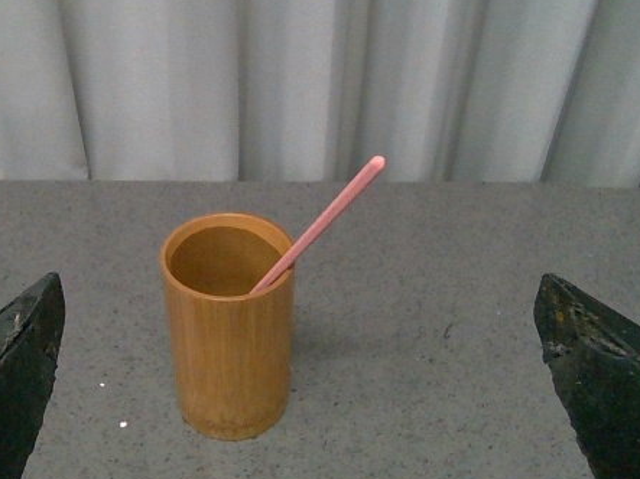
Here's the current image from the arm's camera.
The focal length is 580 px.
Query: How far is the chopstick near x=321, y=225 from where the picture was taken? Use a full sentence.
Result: From the lens, the chopstick near x=321, y=225 is about 30.3 centimeters away.
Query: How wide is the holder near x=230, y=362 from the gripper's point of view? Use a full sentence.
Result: The holder near x=230, y=362 measures 7.3 centimeters across.
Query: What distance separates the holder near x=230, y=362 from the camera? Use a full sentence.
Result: Relative to the camera, the holder near x=230, y=362 sits at a depth of 34.0 centimeters.
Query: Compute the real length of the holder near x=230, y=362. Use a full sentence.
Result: The object referred to as the holder near x=230, y=362 is roughly 14.8 centimeters long.
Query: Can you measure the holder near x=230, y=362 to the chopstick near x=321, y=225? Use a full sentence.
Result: The segment joining the holder near x=230, y=362 and the chopstick near x=321, y=225 has a length of 10.5 centimeters.
